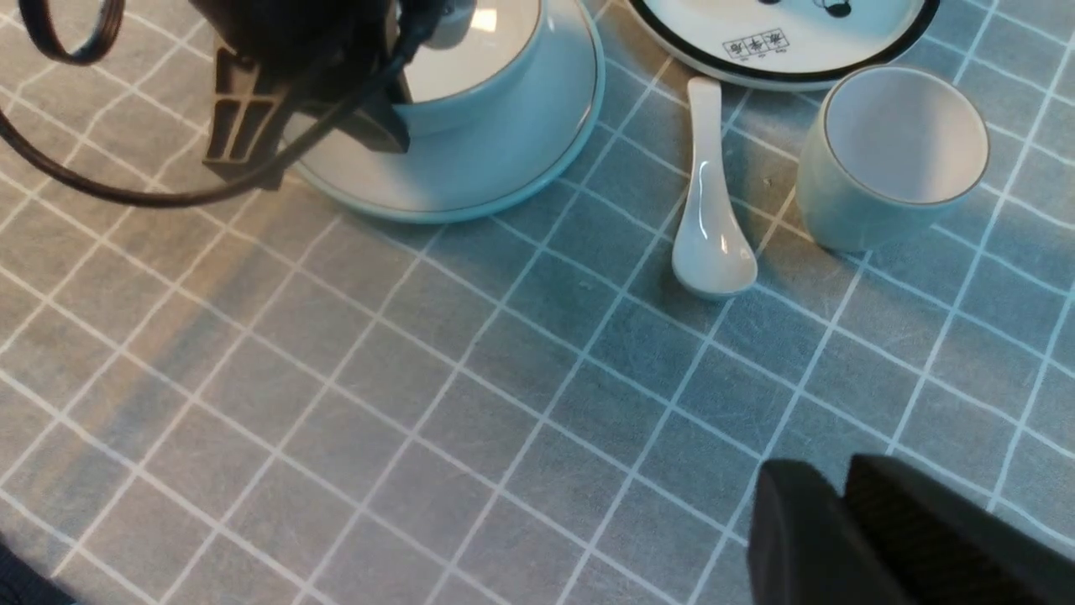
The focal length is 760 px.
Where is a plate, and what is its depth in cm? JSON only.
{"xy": [774, 44], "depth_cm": 43.5}
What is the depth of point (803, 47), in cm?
43.3
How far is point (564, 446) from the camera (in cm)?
35.6
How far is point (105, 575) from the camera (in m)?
0.331
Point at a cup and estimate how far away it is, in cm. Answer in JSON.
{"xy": [894, 158], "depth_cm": 34.5}
